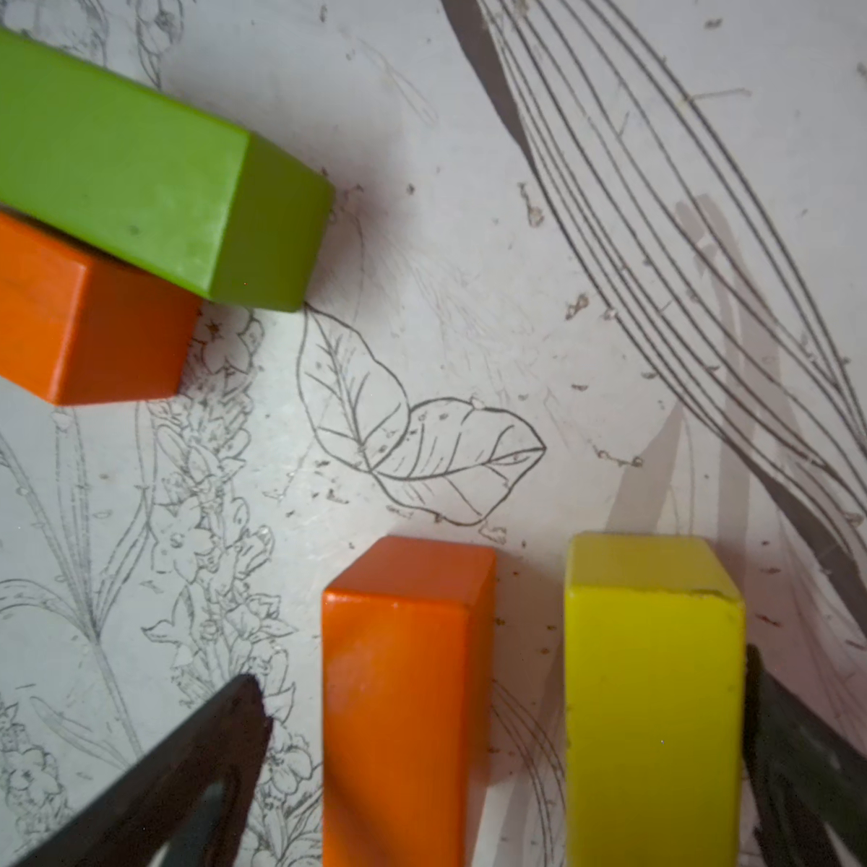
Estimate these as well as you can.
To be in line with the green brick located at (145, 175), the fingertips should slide 7 cm left.
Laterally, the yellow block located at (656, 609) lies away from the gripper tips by 3 cm right.
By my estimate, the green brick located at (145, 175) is 9 cm from the camera.
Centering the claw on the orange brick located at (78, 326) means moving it 8 cm left and 6 cm up.
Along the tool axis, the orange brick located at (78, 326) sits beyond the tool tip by 3 cm.
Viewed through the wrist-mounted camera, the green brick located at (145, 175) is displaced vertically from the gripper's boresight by 9 cm up.
